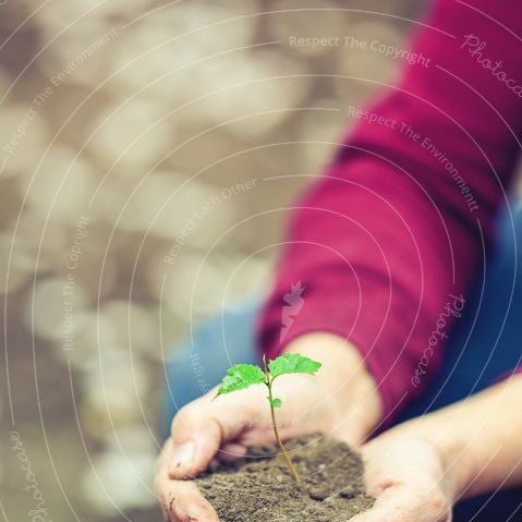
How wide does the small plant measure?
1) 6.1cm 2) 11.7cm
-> 1)
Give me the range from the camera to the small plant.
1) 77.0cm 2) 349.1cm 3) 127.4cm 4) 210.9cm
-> 1)
